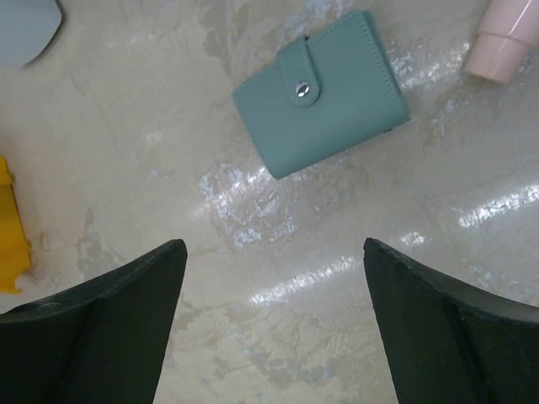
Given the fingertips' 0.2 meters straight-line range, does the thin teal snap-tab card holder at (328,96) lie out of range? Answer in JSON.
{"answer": false}
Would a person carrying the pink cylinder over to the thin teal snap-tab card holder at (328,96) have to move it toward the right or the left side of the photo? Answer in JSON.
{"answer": "left"}
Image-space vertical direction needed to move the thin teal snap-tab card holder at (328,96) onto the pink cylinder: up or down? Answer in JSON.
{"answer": "up"}
